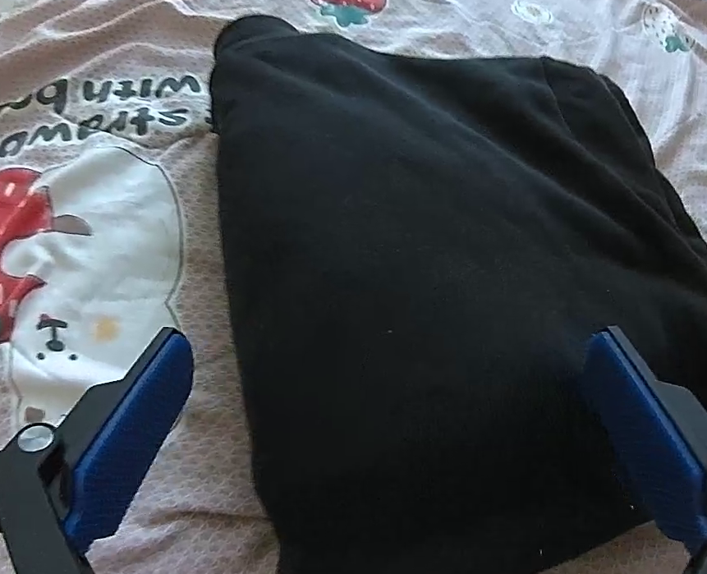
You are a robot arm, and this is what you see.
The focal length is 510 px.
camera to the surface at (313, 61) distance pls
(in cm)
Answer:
I'd estimate 20.3 cm.
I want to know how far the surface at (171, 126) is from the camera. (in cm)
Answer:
Close to 23.8 cm.
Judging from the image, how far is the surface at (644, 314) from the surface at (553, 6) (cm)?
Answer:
It comes to 31.0 cm.
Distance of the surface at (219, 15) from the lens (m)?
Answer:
Roughly 0.279 m.
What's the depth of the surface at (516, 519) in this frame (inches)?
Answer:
It's about 4.7 in away.
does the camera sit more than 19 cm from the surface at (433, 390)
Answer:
No
